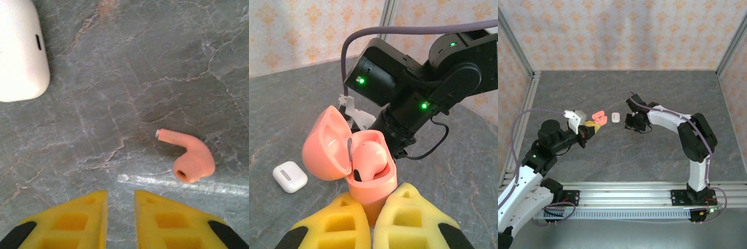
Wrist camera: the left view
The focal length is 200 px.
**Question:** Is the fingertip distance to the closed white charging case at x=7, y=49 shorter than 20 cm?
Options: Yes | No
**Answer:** Yes

